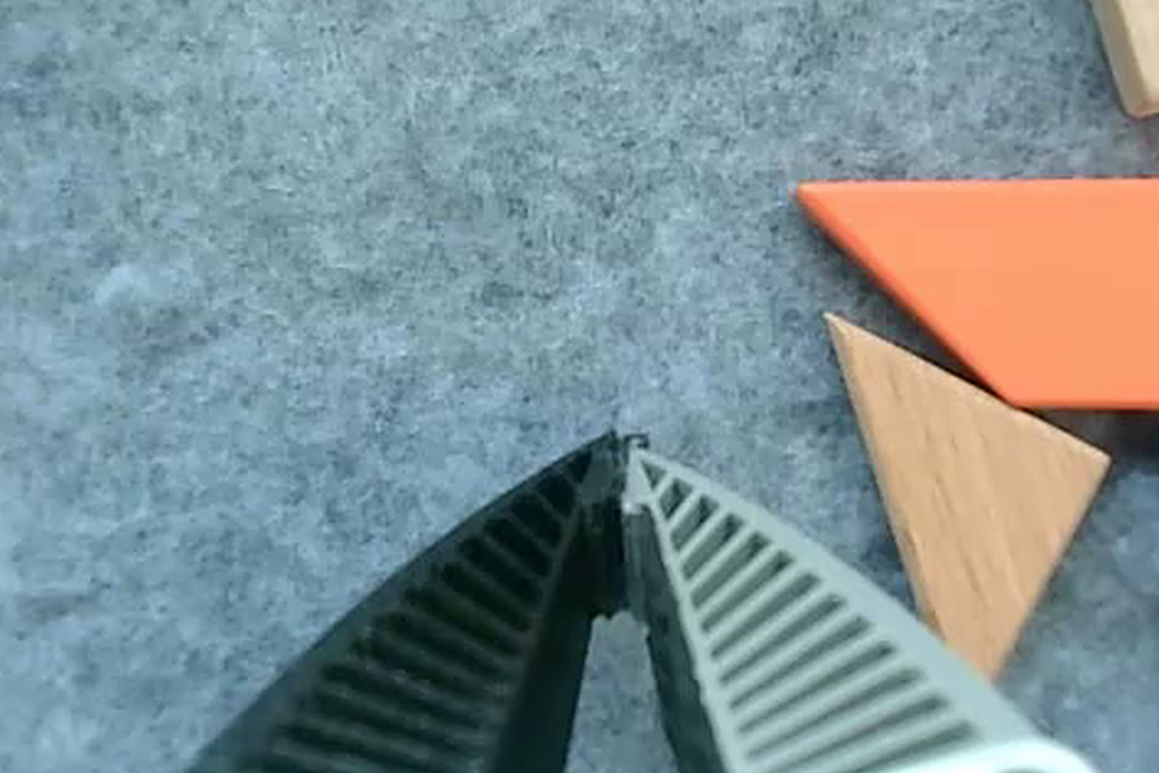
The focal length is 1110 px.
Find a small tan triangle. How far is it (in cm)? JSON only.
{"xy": [988, 489], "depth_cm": 12.0}
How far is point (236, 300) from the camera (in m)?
0.141
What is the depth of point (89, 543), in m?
0.141
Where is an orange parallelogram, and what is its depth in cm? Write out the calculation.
Location: (1081, 293)
Edges: (1130, 409), (1133, 180)
Apparent size = √((1133 − 1130)² + (409 − 180)²) = 229 px
Actual size ≈ 2.5 cm
Depth = focal length × actual size / apparent size = 1110 × 2.5 / 229 = 12.1 cm
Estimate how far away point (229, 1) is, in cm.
14.4
